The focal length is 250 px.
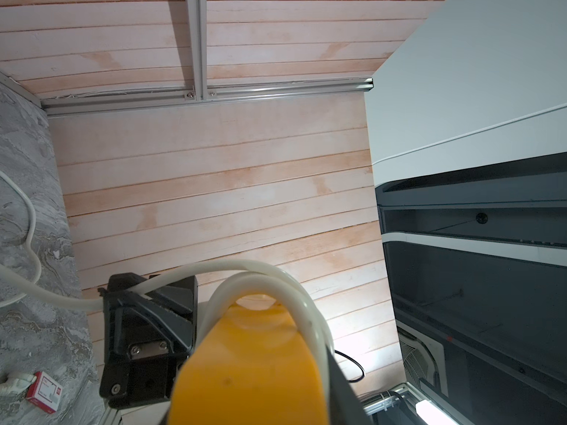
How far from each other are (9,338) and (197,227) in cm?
41.7

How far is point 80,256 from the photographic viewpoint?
2.014 feet

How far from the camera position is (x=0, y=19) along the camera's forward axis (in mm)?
355

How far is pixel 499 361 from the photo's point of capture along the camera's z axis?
6.313 feet

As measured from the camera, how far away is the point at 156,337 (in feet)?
0.61

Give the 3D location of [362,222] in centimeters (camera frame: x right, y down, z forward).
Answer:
(27.3, 3.5, 88.3)

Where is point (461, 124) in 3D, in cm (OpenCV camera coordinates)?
(109.4, -50.6, 159.7)

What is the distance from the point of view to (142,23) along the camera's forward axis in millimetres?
436

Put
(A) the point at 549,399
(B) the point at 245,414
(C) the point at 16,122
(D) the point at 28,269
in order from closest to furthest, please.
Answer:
(B) the point at 245,414
(D) the point at 28,269
(C) the point at 16,122
(A) the point at 549,399

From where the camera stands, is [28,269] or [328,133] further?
[328,133]

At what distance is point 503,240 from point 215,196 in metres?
1.77

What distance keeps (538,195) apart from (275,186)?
1.95 m

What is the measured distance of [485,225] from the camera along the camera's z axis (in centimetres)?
233.8

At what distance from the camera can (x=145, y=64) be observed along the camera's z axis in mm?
542

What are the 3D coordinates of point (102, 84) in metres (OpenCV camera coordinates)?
(-0.433, -0.286, 0.568)

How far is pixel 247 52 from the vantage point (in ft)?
1.92

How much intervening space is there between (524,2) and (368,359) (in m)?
1.62

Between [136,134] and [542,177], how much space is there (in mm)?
2296

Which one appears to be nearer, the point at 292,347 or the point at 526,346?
the point at 292,347

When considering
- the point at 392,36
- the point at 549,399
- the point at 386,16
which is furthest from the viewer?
the point at 549,399

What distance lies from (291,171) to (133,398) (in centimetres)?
68.1

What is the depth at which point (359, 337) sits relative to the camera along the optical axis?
34.32 inches

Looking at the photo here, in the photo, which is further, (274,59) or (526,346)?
(526,346)
